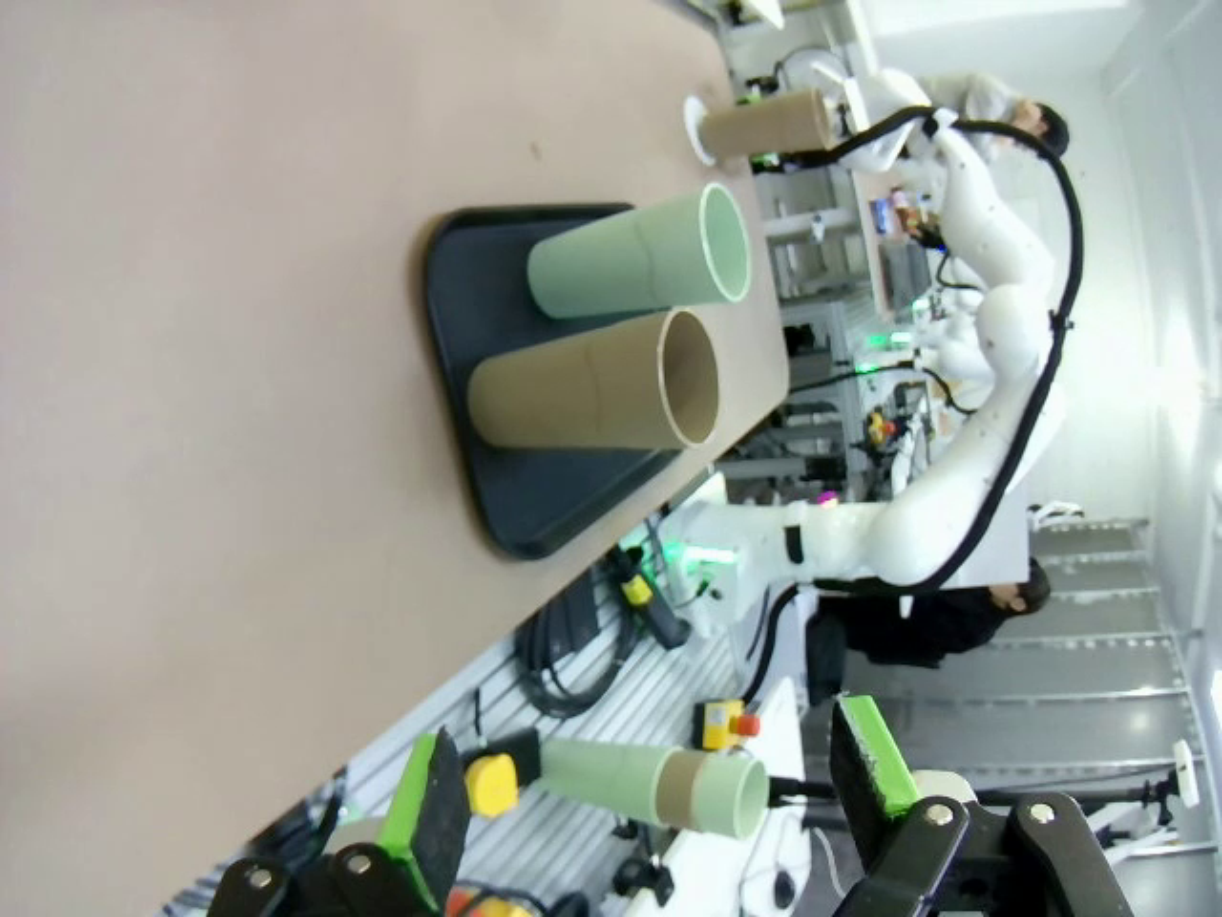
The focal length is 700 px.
Prompt: Determine whether the tan cup at (634,383) is narrower than 0.04 m. Reply YES or NO.
Response: NO

Prompt: The tan cup at (634,383): how long in m? Digits only.
Response: 0.167

Prompt: I'd like the distance from the camera to the tan cup at (634,383). Answer in m. Digits only.
Response: 0.392

